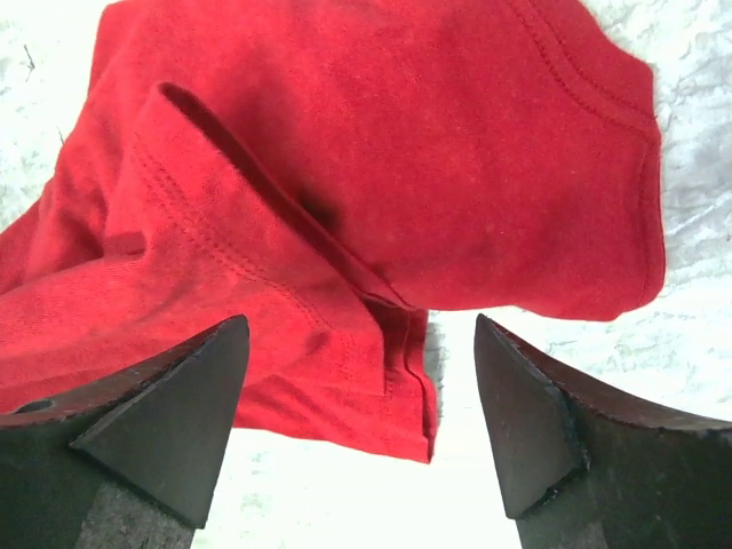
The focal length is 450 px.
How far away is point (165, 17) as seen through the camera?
18.0 centimetres

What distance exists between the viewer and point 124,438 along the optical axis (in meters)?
0.077

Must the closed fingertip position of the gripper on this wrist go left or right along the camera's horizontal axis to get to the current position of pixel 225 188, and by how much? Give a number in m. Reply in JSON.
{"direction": "left", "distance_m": 0.039}

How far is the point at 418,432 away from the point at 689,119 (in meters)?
0.190

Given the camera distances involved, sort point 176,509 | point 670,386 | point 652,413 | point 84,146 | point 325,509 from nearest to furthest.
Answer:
1. point 652,413
2. point 176,509
3. point 84,146
4. point 670,386
5. point 325,509

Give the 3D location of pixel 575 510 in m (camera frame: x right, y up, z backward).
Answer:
(0.033, -0.039, -0.073)

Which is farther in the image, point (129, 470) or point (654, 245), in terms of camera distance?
point (654, 245)

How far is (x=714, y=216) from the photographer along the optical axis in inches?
7.38

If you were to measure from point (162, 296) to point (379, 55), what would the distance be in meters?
0.108

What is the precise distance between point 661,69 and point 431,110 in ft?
0.321

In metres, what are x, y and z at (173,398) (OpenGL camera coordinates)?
(-0.043, -0.027, -0.095)

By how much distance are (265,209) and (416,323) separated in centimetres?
11.6

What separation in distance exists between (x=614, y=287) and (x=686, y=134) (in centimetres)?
6.8

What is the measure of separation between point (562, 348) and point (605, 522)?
0.165 metres

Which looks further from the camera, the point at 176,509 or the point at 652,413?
the point at 176,509

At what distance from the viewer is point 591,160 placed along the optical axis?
6.77 inches

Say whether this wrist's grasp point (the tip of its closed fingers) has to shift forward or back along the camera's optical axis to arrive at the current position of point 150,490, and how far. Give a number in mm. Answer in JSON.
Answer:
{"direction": "back", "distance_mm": 63}

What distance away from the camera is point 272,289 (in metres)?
0.166

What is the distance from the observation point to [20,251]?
22.7 cm

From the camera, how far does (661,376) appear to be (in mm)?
215

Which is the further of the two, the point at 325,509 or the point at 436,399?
the point at 325,509

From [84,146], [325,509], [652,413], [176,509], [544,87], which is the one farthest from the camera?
[325,509]

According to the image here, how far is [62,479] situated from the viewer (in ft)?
0.204

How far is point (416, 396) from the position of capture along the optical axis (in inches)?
9.14

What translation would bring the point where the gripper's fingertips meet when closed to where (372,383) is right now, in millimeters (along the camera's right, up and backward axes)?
(4, -36, -70)

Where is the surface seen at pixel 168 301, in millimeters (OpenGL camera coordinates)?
(-69, -10, -151)

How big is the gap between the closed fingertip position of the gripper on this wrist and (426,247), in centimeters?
4.2
